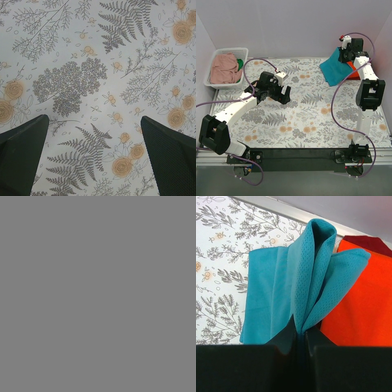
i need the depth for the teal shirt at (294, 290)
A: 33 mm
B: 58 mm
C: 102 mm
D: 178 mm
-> C
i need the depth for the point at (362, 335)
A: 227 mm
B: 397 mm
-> A
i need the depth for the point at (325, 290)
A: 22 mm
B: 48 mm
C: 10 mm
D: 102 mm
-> D
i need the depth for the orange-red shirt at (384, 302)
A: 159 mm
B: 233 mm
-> B
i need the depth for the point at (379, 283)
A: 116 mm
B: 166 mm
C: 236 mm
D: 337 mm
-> C
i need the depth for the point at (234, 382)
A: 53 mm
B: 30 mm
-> B
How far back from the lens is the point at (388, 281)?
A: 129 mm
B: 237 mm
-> B
